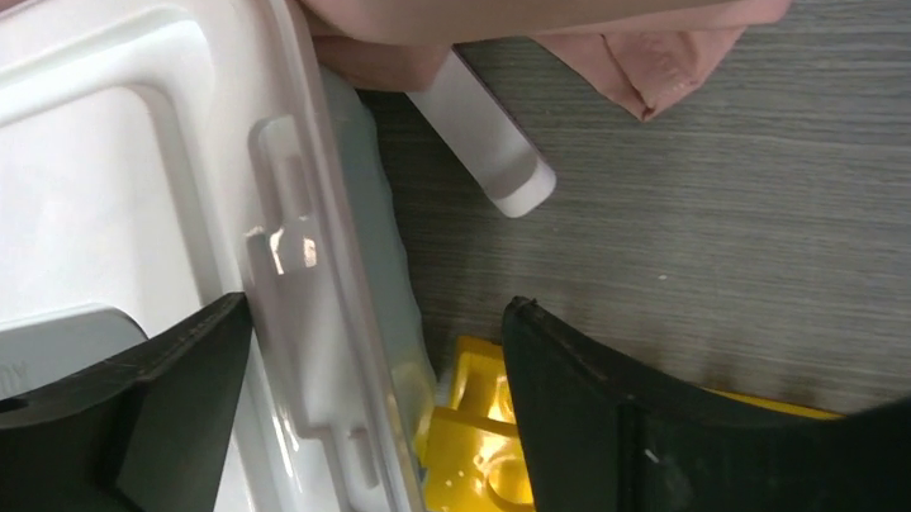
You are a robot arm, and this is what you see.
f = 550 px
The white bar has a width of 0.029 m.
Of the white bar and the yellow rack, the camera is farther from the white bar.
Measured end to end, the white bar is approximately 0.074 m.
The straight-line distance between the white bar at pixel column 487, row 146 and the yellow rack at pixel column 487, row 449 is 0.129 m.
